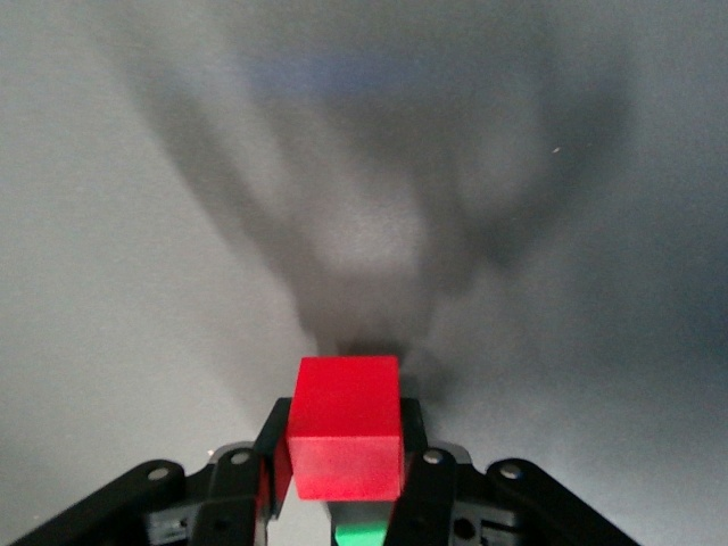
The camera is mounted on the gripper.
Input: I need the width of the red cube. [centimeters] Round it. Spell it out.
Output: three centimetres
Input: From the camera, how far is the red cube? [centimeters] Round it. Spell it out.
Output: thirteen centimetres
